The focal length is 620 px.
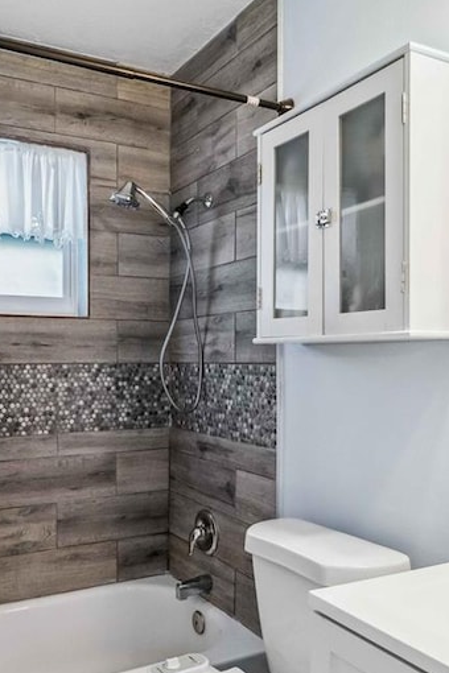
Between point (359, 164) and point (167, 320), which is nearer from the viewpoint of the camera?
point (359, 164)

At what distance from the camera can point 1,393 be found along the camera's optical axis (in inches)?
84.0

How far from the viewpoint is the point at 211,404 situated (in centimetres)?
223

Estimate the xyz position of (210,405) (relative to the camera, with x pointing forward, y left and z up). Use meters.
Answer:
(2.24, 0.06, -0.26)

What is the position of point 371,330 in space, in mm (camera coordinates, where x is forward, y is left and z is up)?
(1406, -318, 10)

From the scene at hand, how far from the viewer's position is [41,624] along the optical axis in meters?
2.14

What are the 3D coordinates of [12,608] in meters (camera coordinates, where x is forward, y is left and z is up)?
(2.09, 0.76, -0.98)

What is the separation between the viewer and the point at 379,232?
1.42m

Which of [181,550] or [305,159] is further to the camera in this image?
[181,550]

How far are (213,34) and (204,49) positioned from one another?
0.29ft

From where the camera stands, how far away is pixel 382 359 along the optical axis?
62.1 inches

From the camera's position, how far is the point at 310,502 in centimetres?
178

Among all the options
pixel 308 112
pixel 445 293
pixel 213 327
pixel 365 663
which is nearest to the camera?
pixel 365 663

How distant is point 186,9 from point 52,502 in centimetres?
179

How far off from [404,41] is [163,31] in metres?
1.01

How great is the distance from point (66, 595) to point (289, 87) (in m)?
1.91

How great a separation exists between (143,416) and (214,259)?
70 cm

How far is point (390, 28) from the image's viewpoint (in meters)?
1.59

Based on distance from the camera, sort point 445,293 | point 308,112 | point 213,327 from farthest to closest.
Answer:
1. point 213,327
2. point 308,112
3. point 445,293

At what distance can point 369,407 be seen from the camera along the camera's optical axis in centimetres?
161

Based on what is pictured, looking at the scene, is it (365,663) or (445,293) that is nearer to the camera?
(365,663)

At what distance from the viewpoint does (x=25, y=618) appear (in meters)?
2.11

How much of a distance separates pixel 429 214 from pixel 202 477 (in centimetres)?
130
